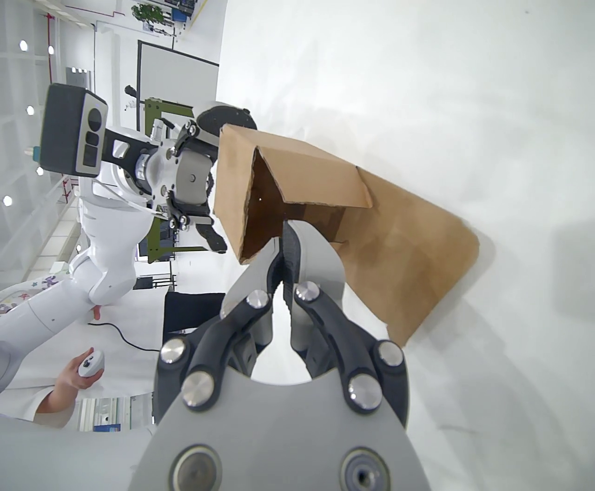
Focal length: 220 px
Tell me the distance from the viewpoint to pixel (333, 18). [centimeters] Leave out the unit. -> 17.2
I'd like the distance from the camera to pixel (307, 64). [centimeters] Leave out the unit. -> 20.7
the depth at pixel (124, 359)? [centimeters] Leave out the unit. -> 66.6
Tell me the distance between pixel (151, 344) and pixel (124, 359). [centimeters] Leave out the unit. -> 8.6
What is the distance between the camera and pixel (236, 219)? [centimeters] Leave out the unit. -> 15.4
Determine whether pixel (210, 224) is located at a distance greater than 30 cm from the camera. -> No.
